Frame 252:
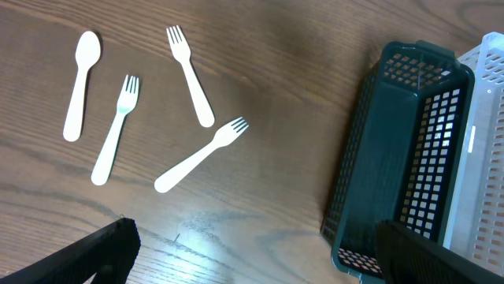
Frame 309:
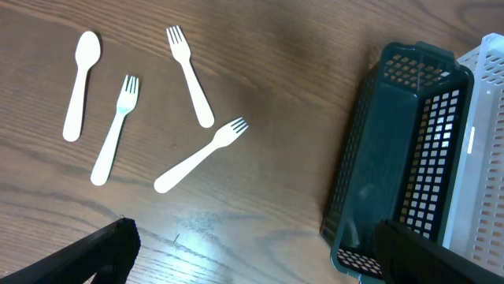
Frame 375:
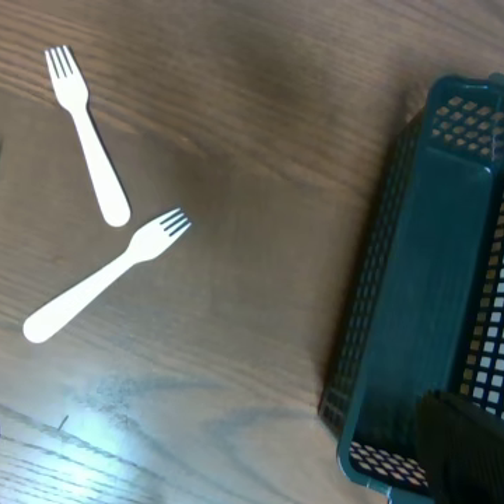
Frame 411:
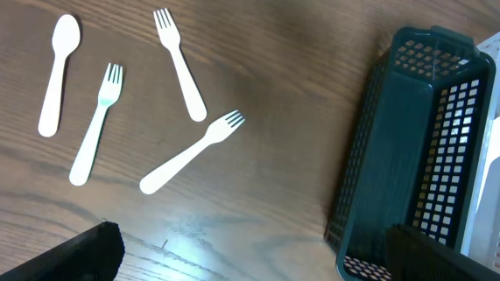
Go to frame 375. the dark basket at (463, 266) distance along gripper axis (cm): 28.5
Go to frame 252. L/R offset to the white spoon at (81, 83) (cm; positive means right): -25.1
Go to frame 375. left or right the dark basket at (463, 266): right
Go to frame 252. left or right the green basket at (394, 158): right
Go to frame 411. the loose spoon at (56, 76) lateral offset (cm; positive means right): -25.4
